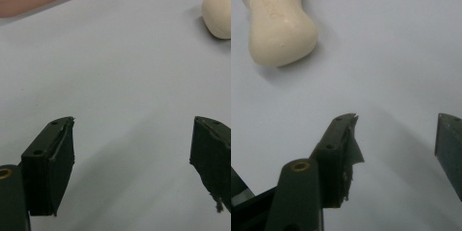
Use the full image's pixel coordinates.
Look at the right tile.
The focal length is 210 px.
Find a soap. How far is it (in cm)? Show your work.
Position in the image: (279, 33)
Opposite edges: (249, 33), (317, 33)
Apparent span = 317 − 249 = 68 px
Actual span ≈ 4.6 cm
Distance = focal length × actual span / apparent span = 210 × 4.6 / 68 = 14.2 cm
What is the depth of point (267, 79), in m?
0.165
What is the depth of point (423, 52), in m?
0.159
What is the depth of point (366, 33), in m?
0.172
